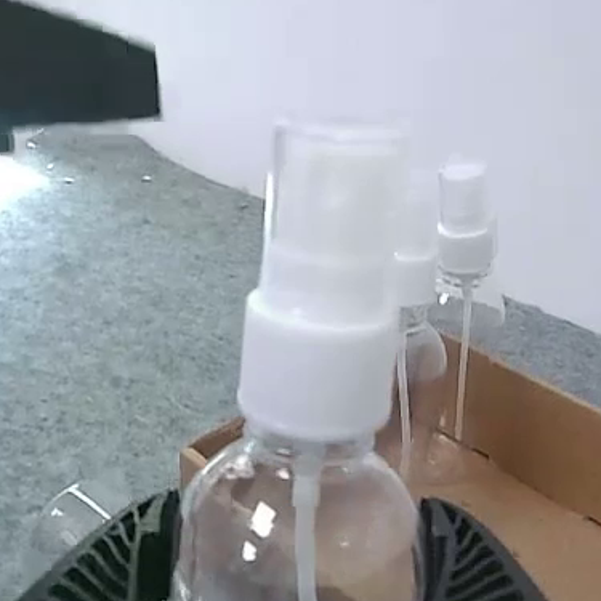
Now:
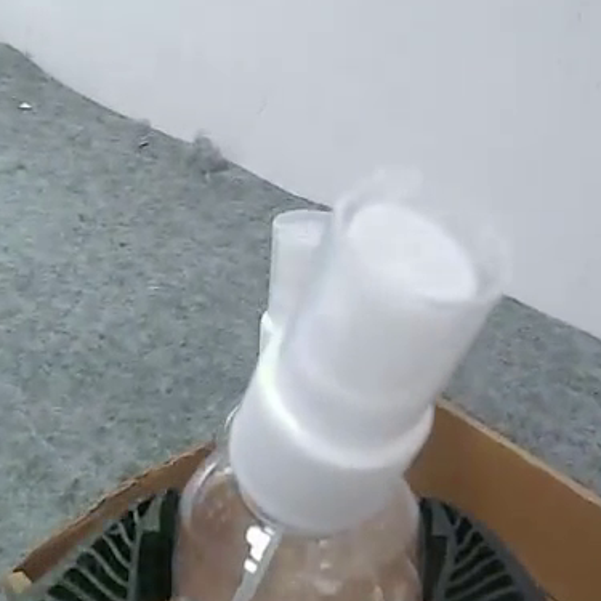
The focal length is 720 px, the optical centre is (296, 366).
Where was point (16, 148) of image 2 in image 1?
[142, 208]
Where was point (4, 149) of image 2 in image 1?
[132, 209]
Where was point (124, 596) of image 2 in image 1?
on the gripper
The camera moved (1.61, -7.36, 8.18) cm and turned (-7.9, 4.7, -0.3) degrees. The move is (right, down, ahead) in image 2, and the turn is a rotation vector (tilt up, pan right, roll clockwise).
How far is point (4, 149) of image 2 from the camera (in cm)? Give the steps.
Same point in image 1: (132, 209)
Lens distortion: small
Without the rotation = (132, 209) rotated by (7.9, -4.7, 0.3) degrees = (61, 95)
Shift in x = 61 − 4 = 57 px
Pixels from centre = 61 − 296 = -235 px
Depth = (focal length × move right − pixels from centre × move ahead) ÷ shift = (720 × 1.61 − (-235) × 8.18) ÷ 57 = (1159.2 − (-1922.3)) ÷ 57 = 3081.5 ÷ 57 = 54.1 cm
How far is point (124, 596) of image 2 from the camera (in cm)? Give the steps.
Same point in image 1: it moves with the camera, so can't triangulate
Estimated depth ≈ 10.1 cm
